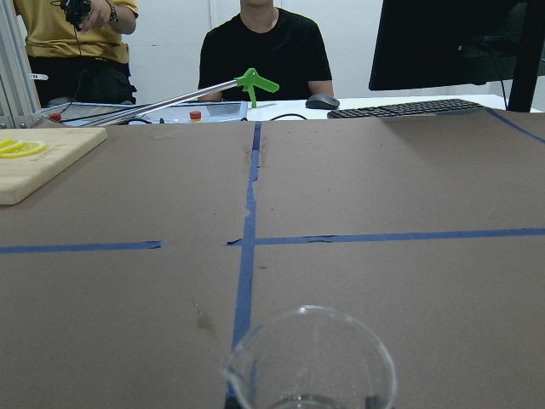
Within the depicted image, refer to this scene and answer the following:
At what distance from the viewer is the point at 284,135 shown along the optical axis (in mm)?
607

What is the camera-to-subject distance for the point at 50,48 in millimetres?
1577

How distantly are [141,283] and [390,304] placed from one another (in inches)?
6.71

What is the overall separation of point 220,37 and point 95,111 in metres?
0.573

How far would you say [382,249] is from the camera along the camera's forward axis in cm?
31.1

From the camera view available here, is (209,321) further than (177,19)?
No

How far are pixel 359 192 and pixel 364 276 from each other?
0.145 metres

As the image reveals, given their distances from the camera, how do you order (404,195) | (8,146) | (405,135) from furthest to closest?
(405,135)
(8,146)
(404,195)

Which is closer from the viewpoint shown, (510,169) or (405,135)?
(510,169)

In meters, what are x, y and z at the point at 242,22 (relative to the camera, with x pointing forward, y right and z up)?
(1.447, -0.115, 0.664)

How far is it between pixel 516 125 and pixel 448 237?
40.7cm

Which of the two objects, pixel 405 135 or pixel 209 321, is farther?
pixel 405 135

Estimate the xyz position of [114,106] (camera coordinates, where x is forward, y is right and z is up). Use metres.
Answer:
(1.169, -0.472, 0.286)

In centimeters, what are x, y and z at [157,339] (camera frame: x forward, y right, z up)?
(22.9, -6.7, -7.9)

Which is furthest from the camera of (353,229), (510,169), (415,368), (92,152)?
(92,152)

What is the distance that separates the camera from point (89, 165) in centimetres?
50.2

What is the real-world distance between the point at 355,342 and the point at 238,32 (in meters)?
1.405

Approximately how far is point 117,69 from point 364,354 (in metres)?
1.670

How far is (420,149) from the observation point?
0.528 meters

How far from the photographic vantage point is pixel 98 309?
254mm

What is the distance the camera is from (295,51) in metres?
1.440

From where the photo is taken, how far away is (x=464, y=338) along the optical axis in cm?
22.5

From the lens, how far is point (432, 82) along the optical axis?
761 mm
